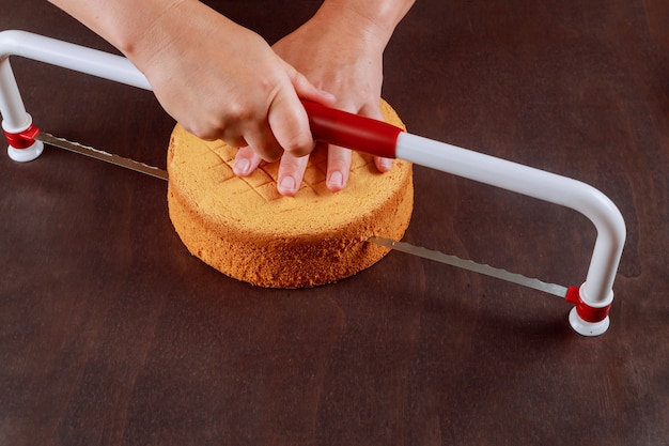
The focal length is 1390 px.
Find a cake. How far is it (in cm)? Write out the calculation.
Location: (281, 220)
Edges: (168, 205), (407, 223)
Span in the image = √((407 - 168)² + (223 - 205)²) = 240 px
Physical span ≈ 19.0 cm
Depth = focal length × physical span / span in the image = 1390 × 19.0 / 240 = 110.0 cm
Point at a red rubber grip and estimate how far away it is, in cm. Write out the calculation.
Location: (352, 131)
Edges: (307, 113), (395, 144)
Span in the image = √((395 - 307)² + (144 - 113)²) = 93 px
Physical span ≈ 6.9 cm
Depth = focal length × physical span / span in the image = 1390 × 6.9 / 93 = 103.1 cm
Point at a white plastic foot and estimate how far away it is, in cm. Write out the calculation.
Location: (588, 325)
Edges: (570, 320), (606, 329)
Span in the image = √((606 - 570)² + (329 - 320)²) = 37 px
Physical span ≈ 2.9 cm
Depth = focal length × physical span / span in the image = 1390 × 2.9 / 37 = 108.9 cm
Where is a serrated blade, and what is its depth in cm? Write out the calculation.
Location: (376, 242)
Edges: (39, 135), (564, 293)
Span in the image = √((564 - 39)² + (293 - 135)²) = 548 px
Physical span ≈ 44.2 cm
Depth = focal length × physical span / span in the image = 1390 × 44.2 / 548 = 112.1 cm
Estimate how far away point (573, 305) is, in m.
1.108
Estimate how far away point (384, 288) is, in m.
1.114
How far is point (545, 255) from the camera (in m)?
1.137
